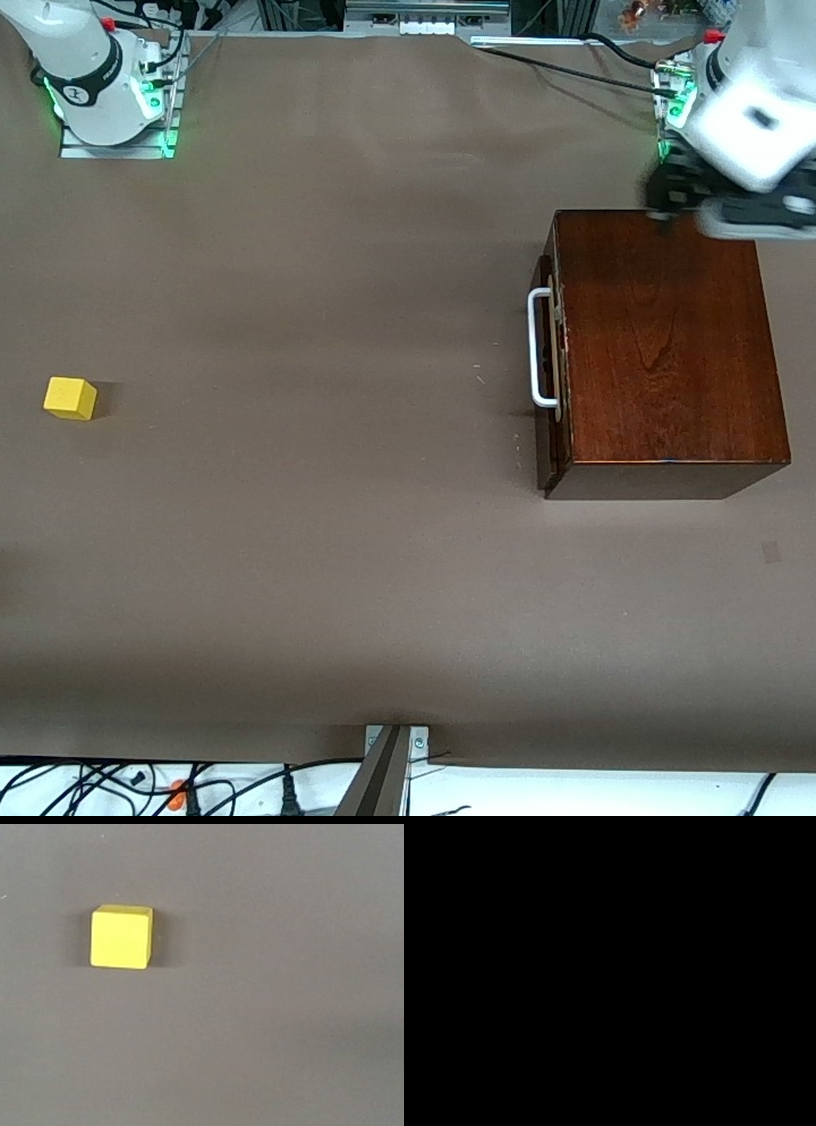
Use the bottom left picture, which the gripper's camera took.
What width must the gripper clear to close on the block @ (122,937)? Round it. Around 5 cm.
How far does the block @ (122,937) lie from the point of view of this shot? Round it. Around 52 cm.
